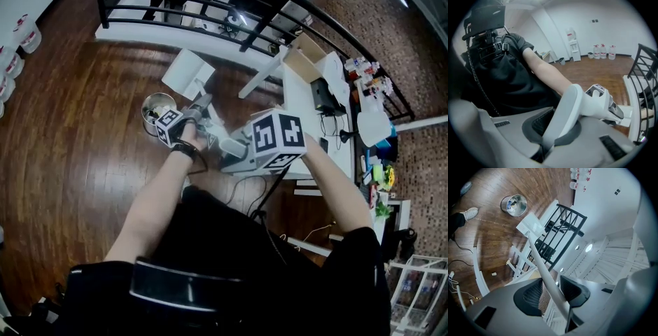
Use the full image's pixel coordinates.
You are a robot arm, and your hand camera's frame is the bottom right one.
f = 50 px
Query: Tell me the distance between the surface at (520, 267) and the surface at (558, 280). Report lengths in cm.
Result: 428.5 centimeters.
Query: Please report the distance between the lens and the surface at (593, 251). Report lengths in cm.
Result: 307.0 centimeters.
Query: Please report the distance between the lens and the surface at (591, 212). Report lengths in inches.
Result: 61.2 inches.
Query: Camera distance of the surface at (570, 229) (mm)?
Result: 1932 millimeters.
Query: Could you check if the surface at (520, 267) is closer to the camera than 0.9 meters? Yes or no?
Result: No.
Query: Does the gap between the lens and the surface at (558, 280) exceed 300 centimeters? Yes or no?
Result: Yes.
